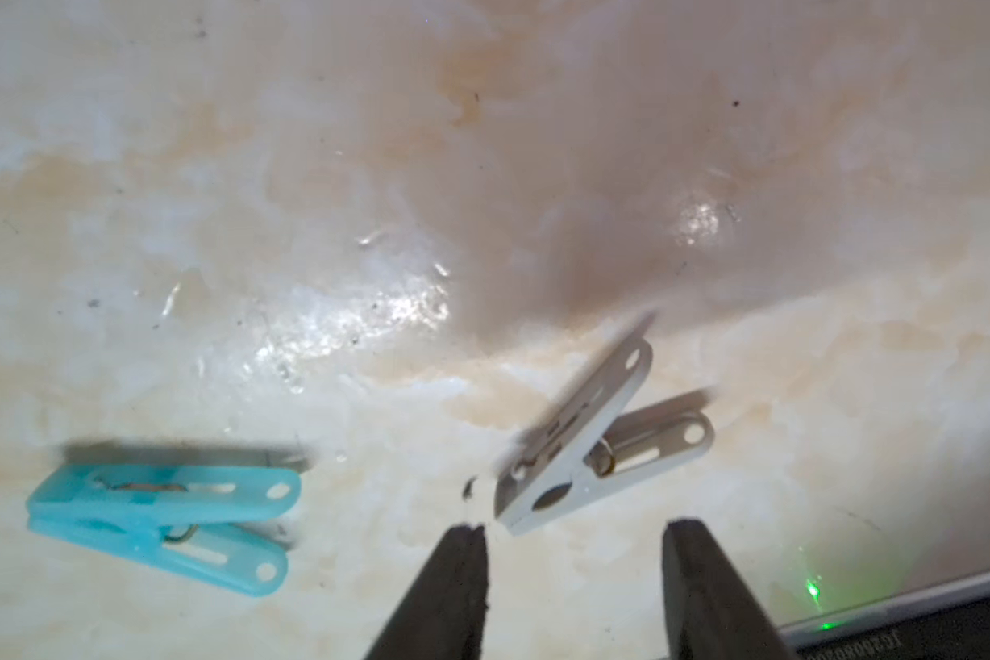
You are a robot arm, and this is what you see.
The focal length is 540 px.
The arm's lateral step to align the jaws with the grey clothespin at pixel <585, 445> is 4 millimeters to the right.
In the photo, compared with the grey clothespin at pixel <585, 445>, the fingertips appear lower.
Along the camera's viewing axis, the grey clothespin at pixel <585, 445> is 127 millimeters out.
